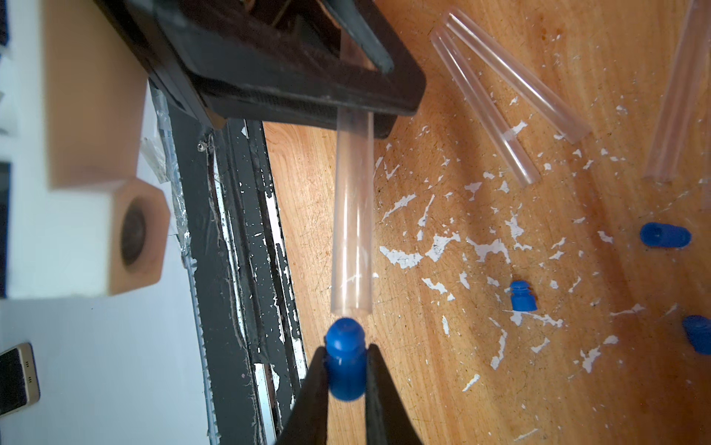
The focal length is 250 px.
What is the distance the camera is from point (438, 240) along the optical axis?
0.223 metres

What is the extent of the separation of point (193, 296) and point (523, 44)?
403 mm

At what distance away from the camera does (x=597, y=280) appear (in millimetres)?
193

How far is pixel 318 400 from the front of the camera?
6.7 centimetres

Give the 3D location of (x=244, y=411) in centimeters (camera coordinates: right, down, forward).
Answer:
(-11.0, 19.3, 26.5)

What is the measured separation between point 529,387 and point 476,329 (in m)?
0.055

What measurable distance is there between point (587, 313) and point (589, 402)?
63 mm

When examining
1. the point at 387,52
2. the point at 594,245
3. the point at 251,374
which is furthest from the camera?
the point at 251,374

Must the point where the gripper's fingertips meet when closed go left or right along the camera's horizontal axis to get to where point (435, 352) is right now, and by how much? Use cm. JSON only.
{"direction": "right", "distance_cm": 7.7}

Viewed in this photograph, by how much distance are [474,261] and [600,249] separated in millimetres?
90

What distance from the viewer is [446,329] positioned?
218 millimetres

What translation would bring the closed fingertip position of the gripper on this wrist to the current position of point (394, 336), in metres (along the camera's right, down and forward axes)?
(0.042, 0.052, 0.133)

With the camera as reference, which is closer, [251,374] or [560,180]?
[560,180]

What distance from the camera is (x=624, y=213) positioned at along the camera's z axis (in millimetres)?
190

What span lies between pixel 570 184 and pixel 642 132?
0.059 m

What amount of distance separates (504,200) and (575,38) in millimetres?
133

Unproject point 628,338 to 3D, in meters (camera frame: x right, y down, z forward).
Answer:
(0.211, 0.085, 0.187)

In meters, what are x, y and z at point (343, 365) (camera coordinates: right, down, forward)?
(-0.001, 0.044, 0.079)

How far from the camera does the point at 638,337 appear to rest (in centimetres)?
18.5

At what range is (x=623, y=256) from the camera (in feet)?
0.621

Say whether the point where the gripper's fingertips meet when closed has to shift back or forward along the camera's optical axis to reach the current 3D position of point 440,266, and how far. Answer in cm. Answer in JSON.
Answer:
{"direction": "forward", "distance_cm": 12.6}

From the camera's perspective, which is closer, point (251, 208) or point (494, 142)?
point (494, 142)

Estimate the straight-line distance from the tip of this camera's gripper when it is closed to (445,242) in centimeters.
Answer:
15.5

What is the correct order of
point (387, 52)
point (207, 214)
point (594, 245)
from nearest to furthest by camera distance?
point (387, 52) → point (594, 245) → point (207, 214)

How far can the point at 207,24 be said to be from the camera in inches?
2.45

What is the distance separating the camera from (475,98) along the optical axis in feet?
0.716
